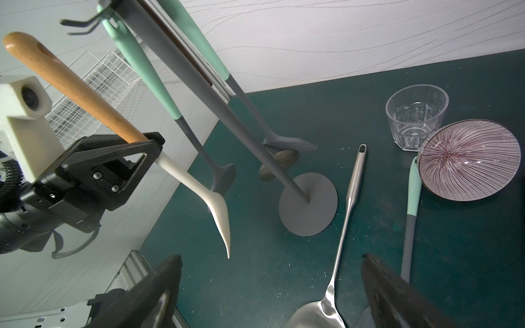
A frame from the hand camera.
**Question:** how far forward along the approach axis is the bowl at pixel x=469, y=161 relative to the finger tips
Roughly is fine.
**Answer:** It's 0.18 metres.

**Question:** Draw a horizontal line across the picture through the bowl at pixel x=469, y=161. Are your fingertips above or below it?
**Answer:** In the picture, the fingertips are below the bowl at pixel x=469, y=161.

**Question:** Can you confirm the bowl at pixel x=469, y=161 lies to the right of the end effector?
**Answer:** yes

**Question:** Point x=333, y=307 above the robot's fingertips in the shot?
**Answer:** No.

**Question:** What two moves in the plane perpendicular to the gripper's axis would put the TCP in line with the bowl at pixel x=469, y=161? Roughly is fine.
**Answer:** Move 0.29 metres to the right and 0.03 metres down.

